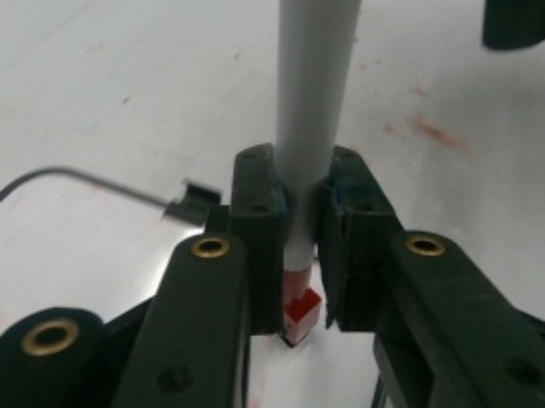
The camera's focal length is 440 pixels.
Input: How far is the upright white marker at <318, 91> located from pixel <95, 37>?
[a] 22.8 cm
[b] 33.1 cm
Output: a
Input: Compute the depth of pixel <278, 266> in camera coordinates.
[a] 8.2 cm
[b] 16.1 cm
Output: a
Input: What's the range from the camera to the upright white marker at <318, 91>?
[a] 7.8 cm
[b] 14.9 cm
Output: a
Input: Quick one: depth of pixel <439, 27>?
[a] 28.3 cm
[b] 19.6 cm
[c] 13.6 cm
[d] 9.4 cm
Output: a
